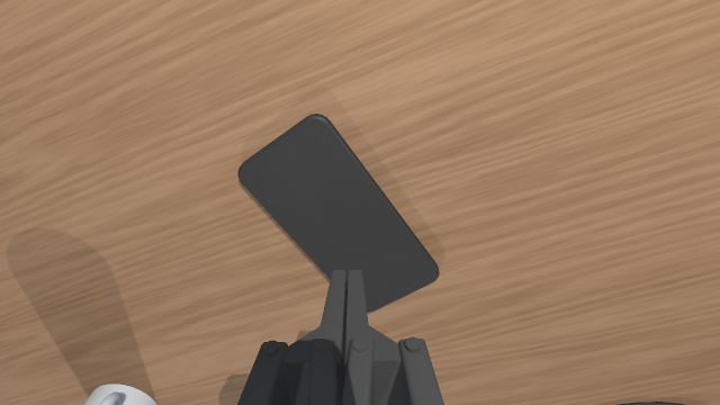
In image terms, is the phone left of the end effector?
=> yes
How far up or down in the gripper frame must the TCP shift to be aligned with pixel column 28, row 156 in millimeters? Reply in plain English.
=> It's 3 mm up.
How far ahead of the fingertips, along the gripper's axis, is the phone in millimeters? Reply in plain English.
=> 117 mm.
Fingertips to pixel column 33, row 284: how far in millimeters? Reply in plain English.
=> I'd put it at 323 mm.
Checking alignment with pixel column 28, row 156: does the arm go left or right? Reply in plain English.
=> Hmm, left.
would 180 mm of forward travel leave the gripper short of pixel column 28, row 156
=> no
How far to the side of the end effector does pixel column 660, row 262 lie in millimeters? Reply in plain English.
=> Maybe 226 mm to the right.
